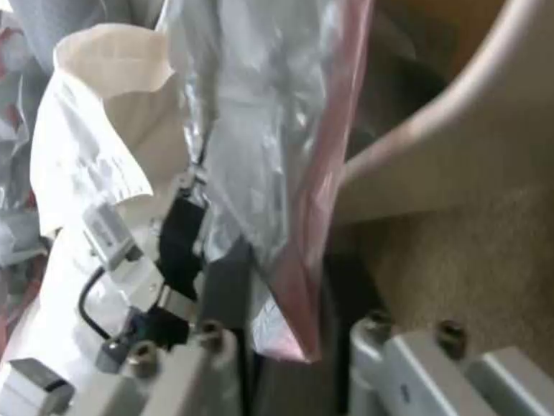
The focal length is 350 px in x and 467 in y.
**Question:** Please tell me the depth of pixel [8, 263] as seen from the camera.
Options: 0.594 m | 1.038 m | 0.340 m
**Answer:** 0.594 m

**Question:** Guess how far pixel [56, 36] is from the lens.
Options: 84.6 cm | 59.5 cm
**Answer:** 59.5 cm

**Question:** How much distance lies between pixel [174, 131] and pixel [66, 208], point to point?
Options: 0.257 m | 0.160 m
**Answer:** 0.160 m

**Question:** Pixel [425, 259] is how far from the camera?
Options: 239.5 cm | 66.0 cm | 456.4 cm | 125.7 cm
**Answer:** 66.0 cm

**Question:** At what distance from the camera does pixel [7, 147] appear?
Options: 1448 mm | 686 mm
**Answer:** 686 mm

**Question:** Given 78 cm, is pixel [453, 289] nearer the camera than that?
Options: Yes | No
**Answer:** Yes

